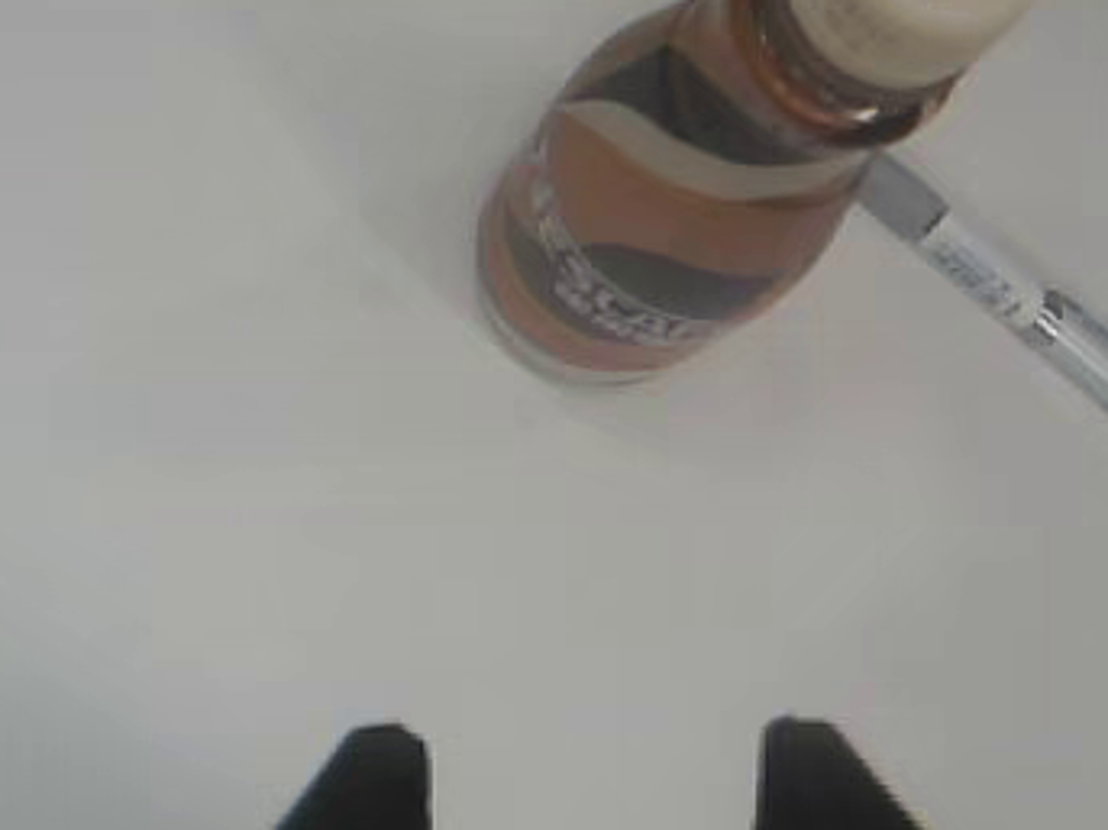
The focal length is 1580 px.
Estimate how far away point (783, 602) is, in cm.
36.3
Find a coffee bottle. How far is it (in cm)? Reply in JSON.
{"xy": [699, 159], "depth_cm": 25.5}
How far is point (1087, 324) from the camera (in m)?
0.394
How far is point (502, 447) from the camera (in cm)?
35.1
